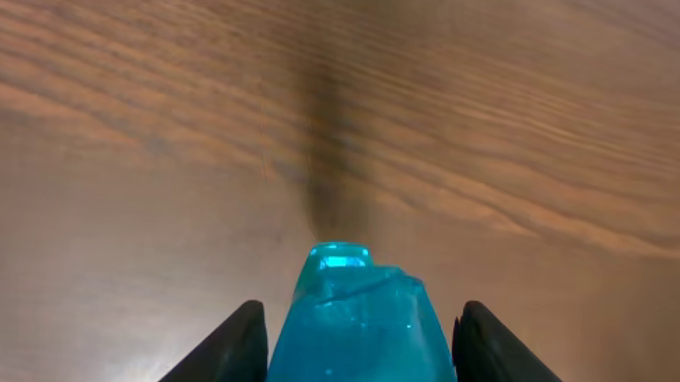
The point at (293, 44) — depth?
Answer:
303 millimetres
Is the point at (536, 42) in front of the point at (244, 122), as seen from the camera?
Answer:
Nope
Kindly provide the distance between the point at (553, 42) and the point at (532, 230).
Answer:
150 millimetres
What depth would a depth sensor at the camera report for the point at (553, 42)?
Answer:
350 millimetres
